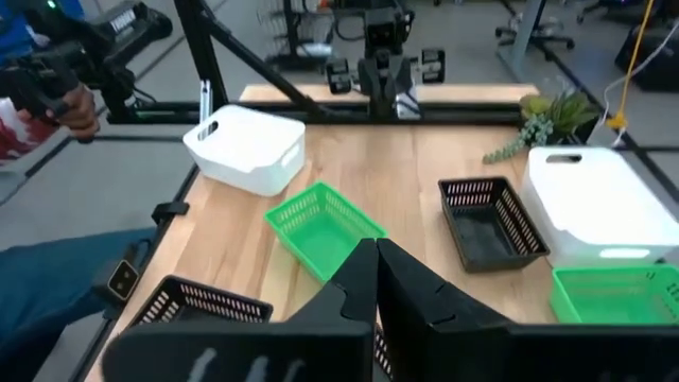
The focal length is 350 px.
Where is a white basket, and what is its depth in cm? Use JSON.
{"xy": [244, 143], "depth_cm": 66.0}
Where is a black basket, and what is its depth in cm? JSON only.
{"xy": [501, 244], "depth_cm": 50.3}
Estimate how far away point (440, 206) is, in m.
0.563
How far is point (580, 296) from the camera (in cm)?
43.5
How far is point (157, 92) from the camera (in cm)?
234.4
